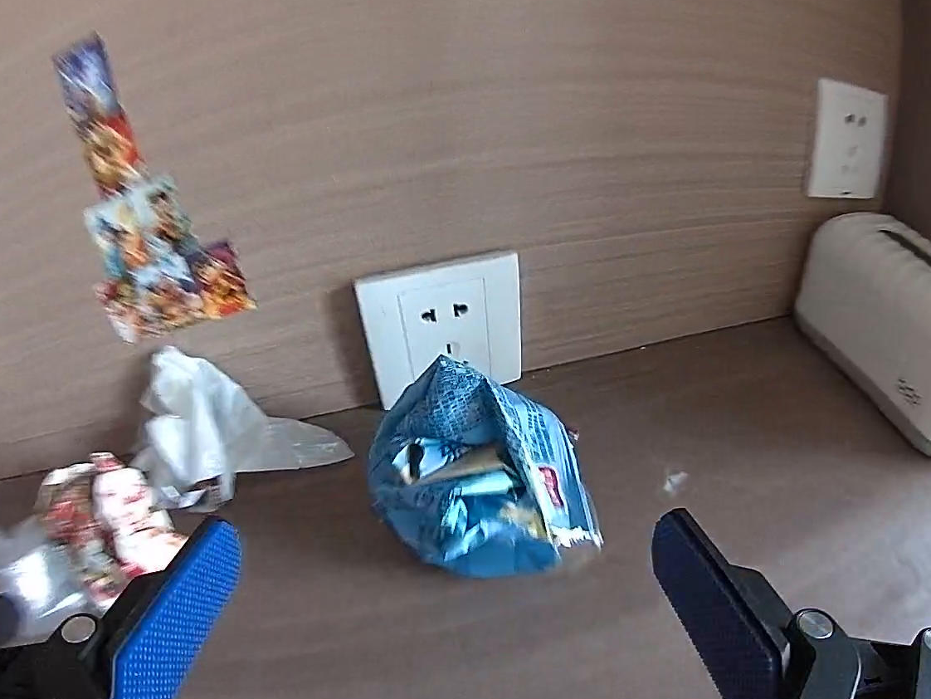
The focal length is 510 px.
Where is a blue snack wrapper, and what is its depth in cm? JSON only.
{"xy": [471, 470], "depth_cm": 18.2}
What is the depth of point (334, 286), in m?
0.256
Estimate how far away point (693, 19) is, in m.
0.192
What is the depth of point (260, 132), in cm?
20.1
